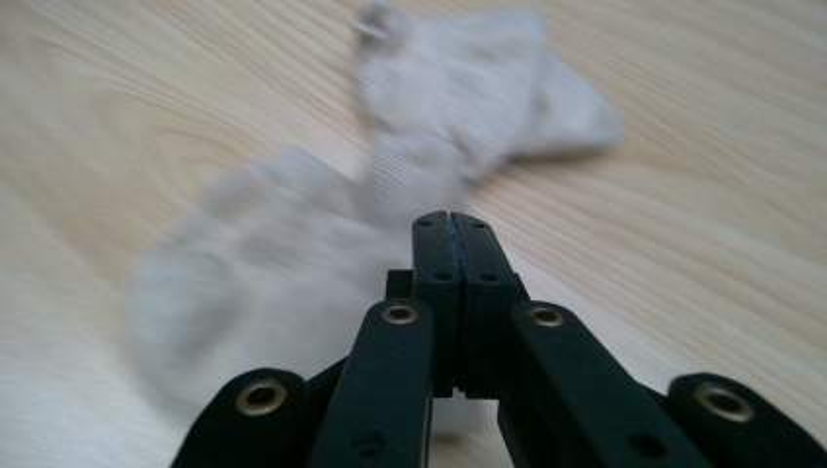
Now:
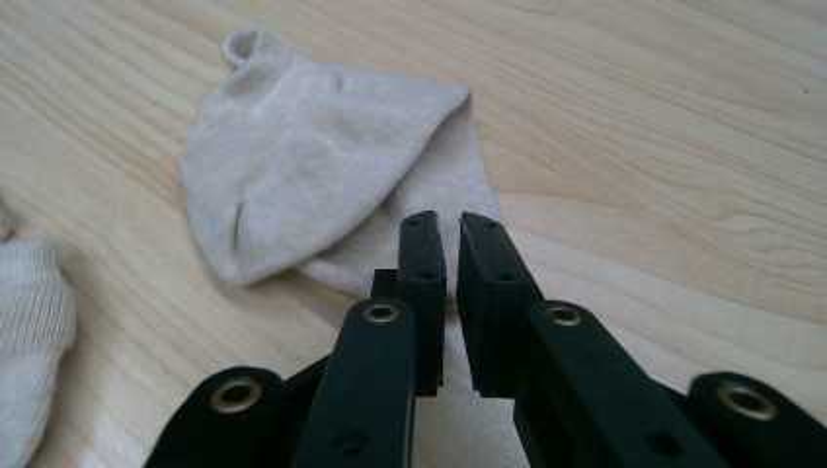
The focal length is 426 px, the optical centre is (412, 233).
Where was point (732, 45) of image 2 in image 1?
[824, 55]
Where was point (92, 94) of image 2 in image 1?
[281, 55]
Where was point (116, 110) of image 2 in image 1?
[301, 68]
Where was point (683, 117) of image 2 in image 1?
[778, 114]
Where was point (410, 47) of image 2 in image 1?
hidden
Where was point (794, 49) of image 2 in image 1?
out of view
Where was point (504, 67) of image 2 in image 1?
[616, 60]
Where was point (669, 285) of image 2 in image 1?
[769, 248]
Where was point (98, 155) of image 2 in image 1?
[293, 102]
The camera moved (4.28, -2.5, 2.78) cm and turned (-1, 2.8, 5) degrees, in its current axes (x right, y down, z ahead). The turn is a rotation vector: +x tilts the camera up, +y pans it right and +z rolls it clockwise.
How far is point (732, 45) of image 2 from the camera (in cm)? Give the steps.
In image 1: (824, 55)
Lens distortion: small
Without the rotation = (824, 55) rotated by (1, -2.8, -5) degrees = (772, 21)
Shift in x = 772 - 732 = 40 px
Pixels from centre = 772 - 412 = 360 px
Depth = (focal length * move right - pixels from centre * move ahead) / shift = (426 * 4.28 - 360 * 2.78) / 40 = (1823.28 - 1000.8) / 40 = 822.48 / 40 = 20.6 cm
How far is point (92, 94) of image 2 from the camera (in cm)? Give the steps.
In image 1: (281, 55)
Lens distortion: small
Without the rotation = (281, 55) rotated by (1, -2.8, -5) degrees = (241, 56)
Shift in x = 241 - 92 = 149 px
Pixels from centre = 241 - 412 = -171 px
Depth = (focal length * move right - pixels from centre * move ahead) / shift = (426 * 4.28 - (-171) * 2.78) / 149 = (1823.28 - (-475.38)) / 149 = 2298.66 / 149 = 15.4 cm
